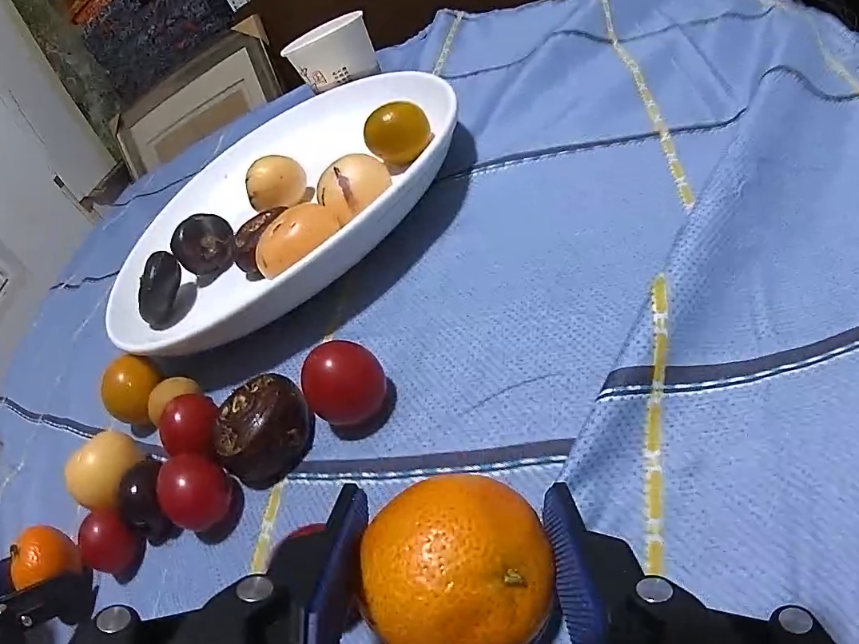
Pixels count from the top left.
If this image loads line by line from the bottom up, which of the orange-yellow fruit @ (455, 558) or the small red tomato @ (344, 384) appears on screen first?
the orange-yellow fruit
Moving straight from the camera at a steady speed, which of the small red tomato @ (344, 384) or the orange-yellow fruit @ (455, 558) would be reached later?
the small red tomato
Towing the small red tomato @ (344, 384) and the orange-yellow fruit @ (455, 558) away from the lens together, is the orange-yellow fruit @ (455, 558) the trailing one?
yes
